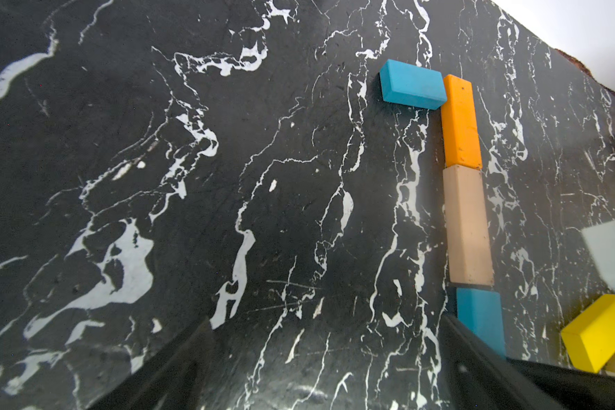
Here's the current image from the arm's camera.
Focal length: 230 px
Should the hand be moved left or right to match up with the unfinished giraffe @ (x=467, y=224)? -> right
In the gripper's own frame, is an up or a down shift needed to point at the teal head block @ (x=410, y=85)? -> up
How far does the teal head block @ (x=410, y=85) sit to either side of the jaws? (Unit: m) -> 0.073 m to the right
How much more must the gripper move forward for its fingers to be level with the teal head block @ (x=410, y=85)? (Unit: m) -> 0.158 m
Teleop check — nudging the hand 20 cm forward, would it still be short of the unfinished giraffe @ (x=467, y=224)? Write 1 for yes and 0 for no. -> 0
